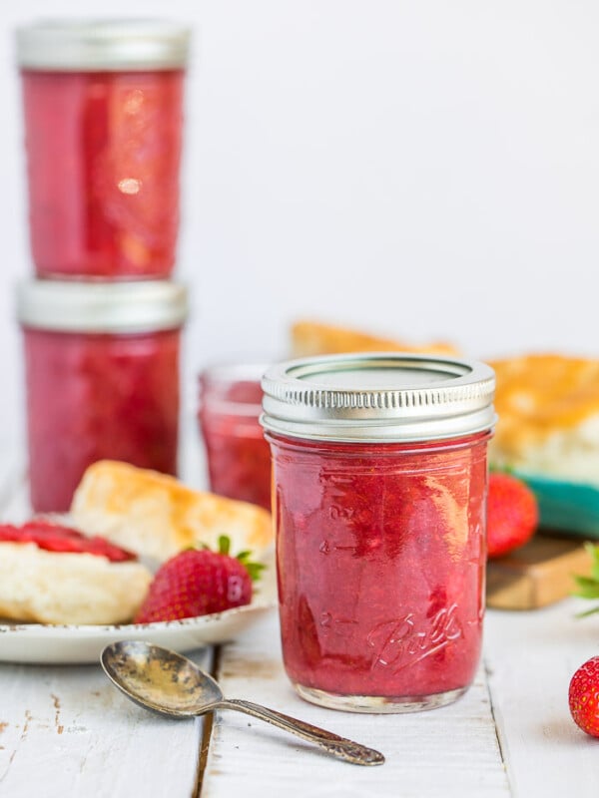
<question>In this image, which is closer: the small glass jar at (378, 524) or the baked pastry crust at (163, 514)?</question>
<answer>The small glass jar.</answer>
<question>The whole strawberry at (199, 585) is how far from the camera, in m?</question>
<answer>About 0.666 m.</answer>
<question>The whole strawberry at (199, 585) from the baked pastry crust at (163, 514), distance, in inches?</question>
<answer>About 3.2 in.</answer>
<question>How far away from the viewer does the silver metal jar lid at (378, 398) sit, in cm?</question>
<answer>About 59.5 cm.</answer>
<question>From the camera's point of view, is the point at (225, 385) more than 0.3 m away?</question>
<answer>Yes.</answer>
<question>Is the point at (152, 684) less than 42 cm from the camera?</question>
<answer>No.</answer>
